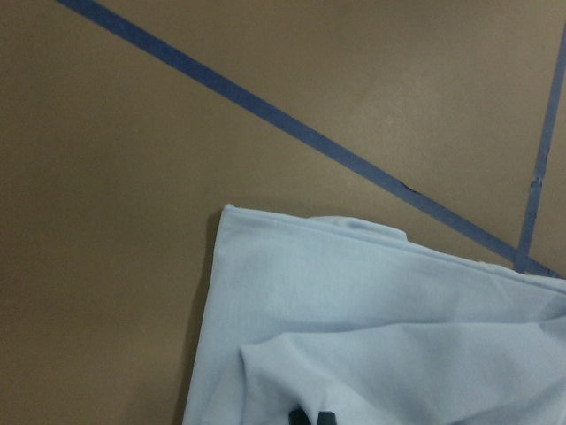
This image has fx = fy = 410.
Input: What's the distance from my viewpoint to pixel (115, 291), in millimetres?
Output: It's roughly 186 millimetres from the lens.
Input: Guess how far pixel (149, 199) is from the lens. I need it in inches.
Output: I'd say 7.8 inches.
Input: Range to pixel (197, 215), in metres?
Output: Somewhere near 0.204 metres.
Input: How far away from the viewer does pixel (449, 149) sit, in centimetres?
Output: The depth is 26.7 centimetres.
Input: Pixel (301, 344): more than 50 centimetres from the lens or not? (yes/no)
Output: No.
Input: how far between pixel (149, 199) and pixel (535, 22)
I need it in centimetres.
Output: 31.8 centimetres
